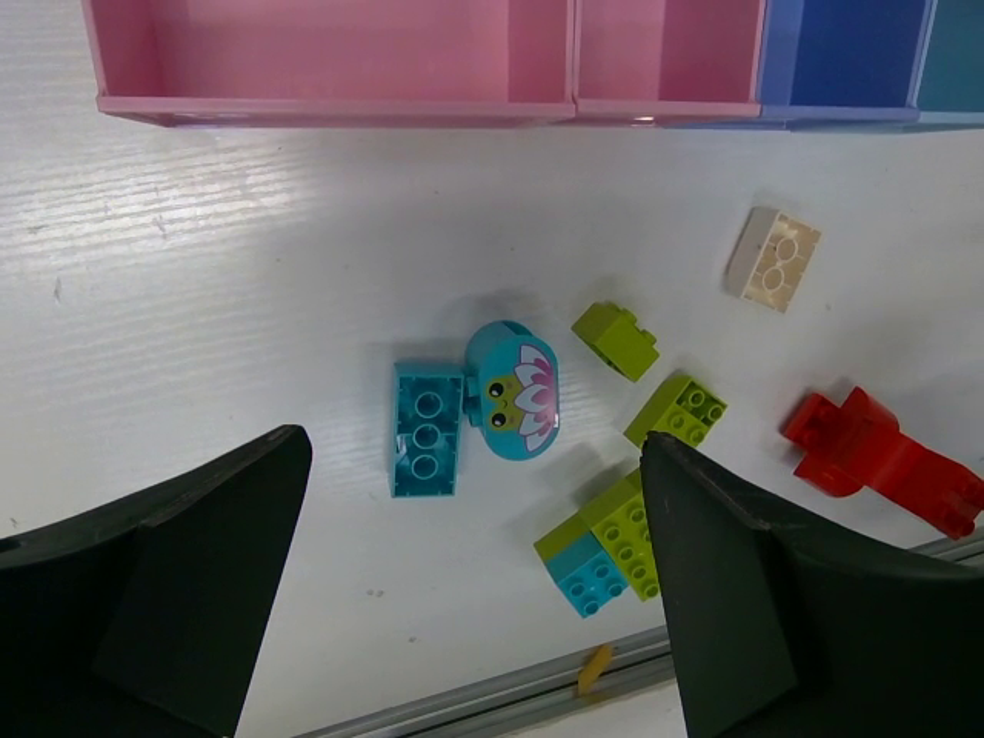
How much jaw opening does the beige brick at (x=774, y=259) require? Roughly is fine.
Roughly 0.04 meters.

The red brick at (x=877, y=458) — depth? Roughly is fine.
Roughly 0.31 meters.

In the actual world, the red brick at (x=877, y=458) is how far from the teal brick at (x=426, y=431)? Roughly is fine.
Roughly 0.23 meters.

